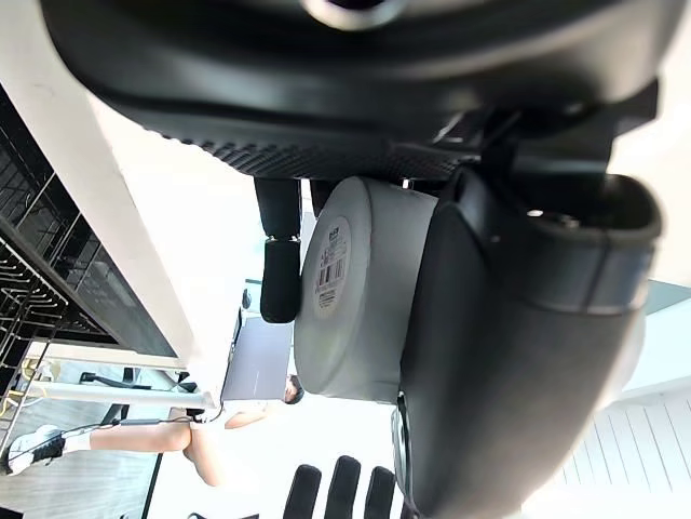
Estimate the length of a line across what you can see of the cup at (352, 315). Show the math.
Real span ≈ 5.8 cm
Opposite edges: (336, 396), (380, 181)
Span in the image = √((380 − 336)² + (396 − 181)²) = 219 px
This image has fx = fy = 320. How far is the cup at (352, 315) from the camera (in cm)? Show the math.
Depth = focal length × real span ÷ span in the image = 320 × 5.8 ÷ 219 = 8.5 cm
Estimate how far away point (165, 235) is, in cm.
27.8
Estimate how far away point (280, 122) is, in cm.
5.1
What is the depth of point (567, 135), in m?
0.044
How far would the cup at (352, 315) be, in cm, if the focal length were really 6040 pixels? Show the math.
Depth = focal length × real span ÷ span in the image = 6040 × 5.8 ÷ 219 = 160.0 cm
